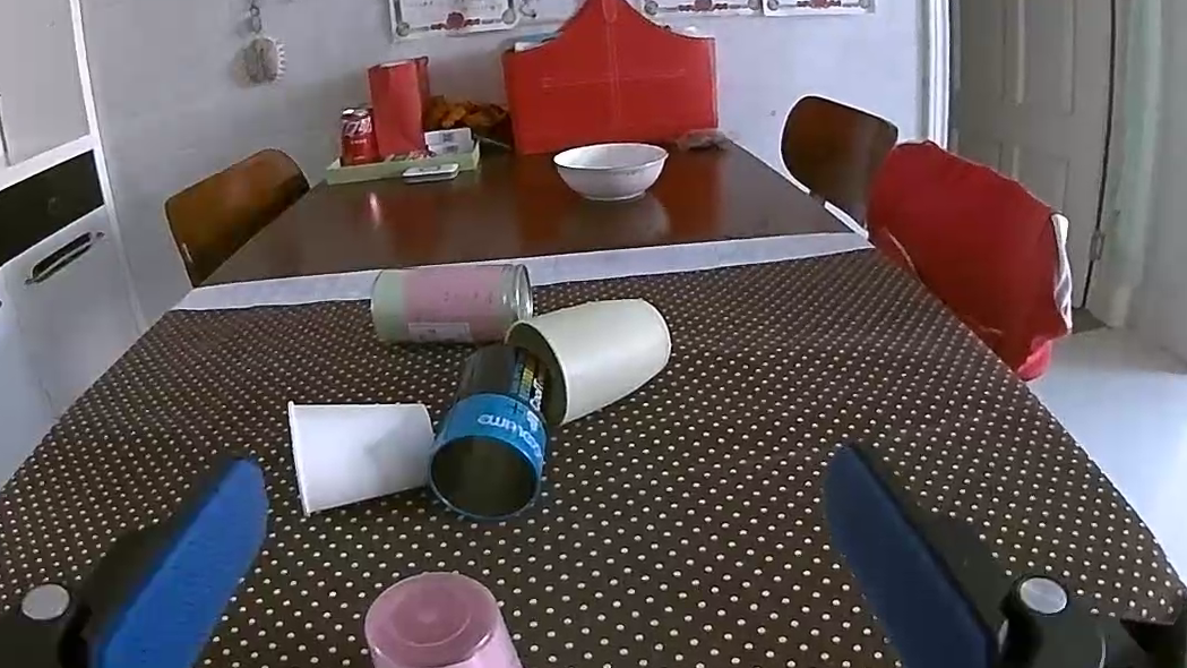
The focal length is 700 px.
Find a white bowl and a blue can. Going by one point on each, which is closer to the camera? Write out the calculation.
White bowl: pixel (605, 172), depth ≈ 98.1 cm
Blue can: pixel (486, 469), depth ≈ 40.5 cm
Compare the depths: 40.5 < 98.1
Closer to the camera: blue can
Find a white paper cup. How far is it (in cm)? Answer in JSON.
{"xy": [354, 454], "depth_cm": 39.7}
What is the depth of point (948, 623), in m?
0.066
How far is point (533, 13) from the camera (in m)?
1.477
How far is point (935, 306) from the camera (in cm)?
59.6
